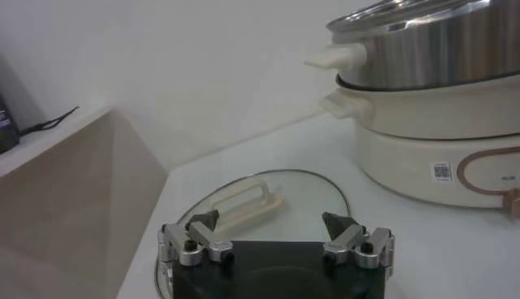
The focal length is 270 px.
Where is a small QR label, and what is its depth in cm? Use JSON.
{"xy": [441, 168], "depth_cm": 27.5}
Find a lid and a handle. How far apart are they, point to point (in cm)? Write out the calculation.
Lid: pixel (271, 205), depth ≈ 36.7 cm
Handle: pixel (344, 56), depth ≈ 27.9 cm
Difference in the image plane ≈ 18.8 cm
Depth difference = 36.7 - 27.9 = 8.8 cm
Distance = √(difference in the image plane² + depth difference²) = √(18.8² + 8.8²) = 20.8 cm
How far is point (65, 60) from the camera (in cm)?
58.1
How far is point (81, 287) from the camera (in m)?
0.822
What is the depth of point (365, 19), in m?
0.254
